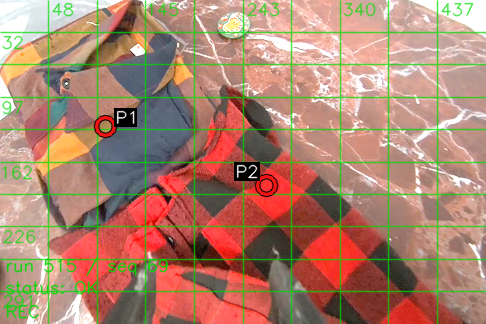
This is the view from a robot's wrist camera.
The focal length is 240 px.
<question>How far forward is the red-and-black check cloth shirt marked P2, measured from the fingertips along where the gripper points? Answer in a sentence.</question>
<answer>The red-and-black check cloth shirt marked P2 is 12.5 cm ahead.</answer>
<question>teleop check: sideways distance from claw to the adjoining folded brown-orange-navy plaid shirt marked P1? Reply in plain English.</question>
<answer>Roughly 11.7 cm left for the adjoining folded brown-orange-navy plaid shirt marked P1.</answer>
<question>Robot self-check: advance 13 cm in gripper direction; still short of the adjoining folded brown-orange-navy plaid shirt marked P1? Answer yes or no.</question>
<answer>Yes</answer>
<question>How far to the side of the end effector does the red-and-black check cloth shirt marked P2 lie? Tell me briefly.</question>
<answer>Should be 5.7 cm right.</answer>
